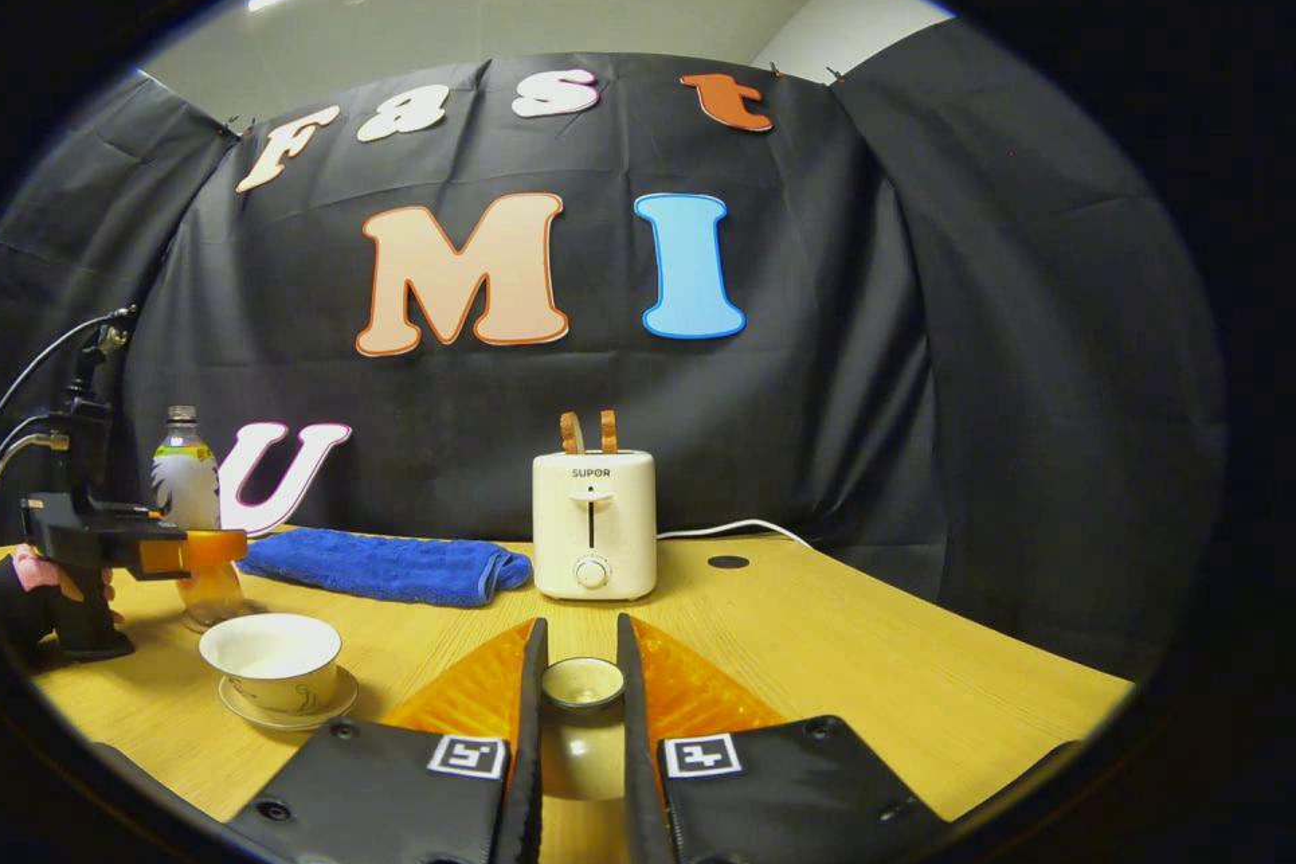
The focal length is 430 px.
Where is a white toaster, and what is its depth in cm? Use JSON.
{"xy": [595, 522], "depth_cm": 43.0}
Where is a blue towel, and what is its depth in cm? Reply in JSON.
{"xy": [422, 571], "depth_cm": 45.6}
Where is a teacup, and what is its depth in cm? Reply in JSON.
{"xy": [273, 652], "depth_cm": 19.6}
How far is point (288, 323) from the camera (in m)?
0.762
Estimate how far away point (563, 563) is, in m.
0.440
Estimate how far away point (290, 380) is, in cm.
77.4
